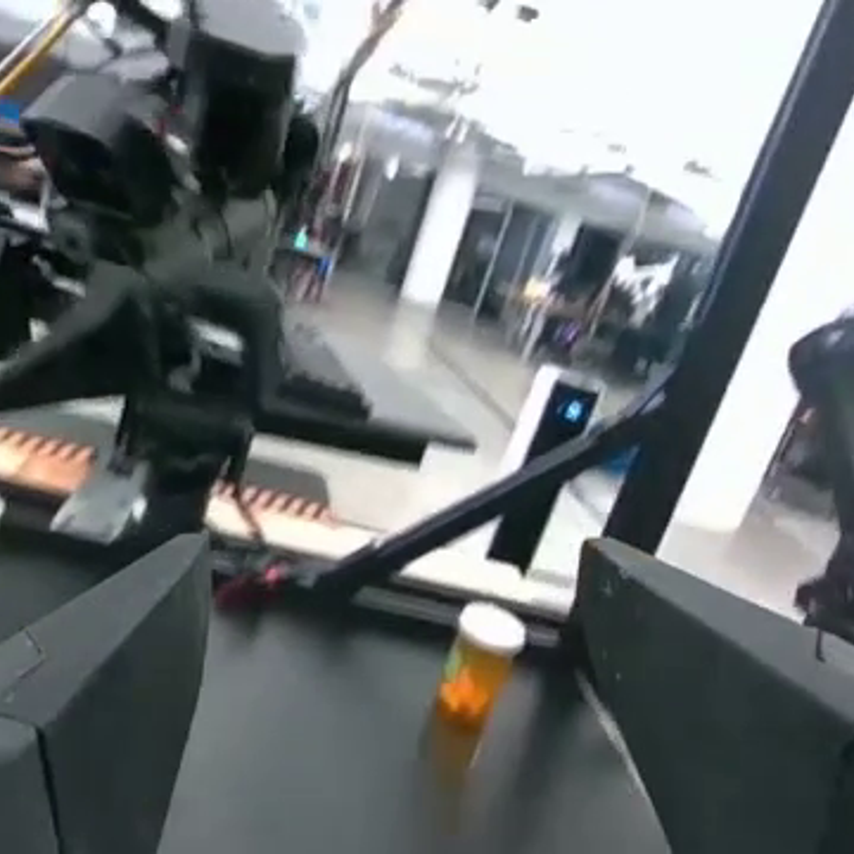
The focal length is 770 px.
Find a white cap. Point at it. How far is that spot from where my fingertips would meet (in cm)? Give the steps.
Where the fingertips would meet: pixel (400, 568), depth ≈ 11.0 cm
White cap: pixel (494, 629), depth ≈ 51.7 cm
Ahead = object depth - fingertip depth = 51.7 - 11.0 = 40.7 cm
Right of the fingertips ≈ 10.1 cm
Down from the fingertips ≈ 11.3 cm
Total distance = √(ahead² + right² + down²) = √(40.7² + 10.1² + 11.3²) = 43.4 cm
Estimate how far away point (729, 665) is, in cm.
7.3
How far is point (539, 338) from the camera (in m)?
4.779
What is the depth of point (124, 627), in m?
0.075
